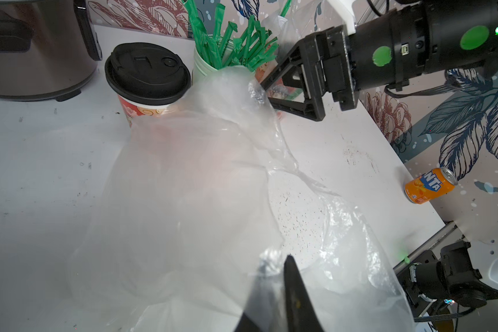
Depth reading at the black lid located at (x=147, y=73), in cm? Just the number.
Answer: 22.2
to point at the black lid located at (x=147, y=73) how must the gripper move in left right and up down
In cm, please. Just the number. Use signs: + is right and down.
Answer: (-14.6, -6.4)
